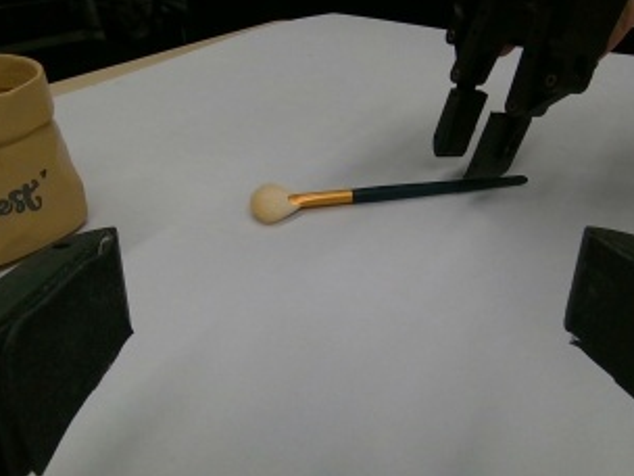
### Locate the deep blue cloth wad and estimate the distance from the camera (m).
There isn't a deep blue cloth wad in this view.

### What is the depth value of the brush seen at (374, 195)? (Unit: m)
From where the picture was taken, the brush seen at (374, 195) is about 0.257 m away.

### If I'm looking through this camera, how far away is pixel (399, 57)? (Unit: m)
Looking through the camera, pixel (399, 57) is about 0.490 m away.

